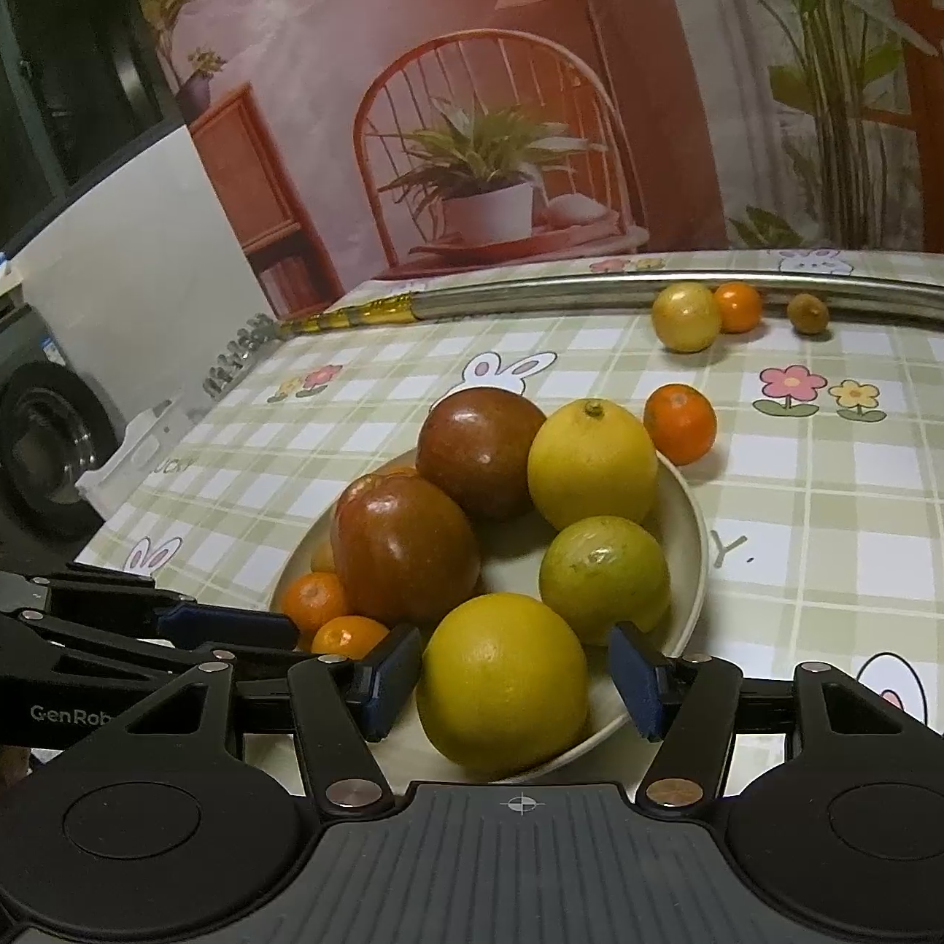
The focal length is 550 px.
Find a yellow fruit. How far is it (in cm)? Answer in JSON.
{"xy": [591, 458], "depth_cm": 20.0}
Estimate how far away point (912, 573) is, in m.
0.176
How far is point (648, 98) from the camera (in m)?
0.522
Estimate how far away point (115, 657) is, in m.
0.114
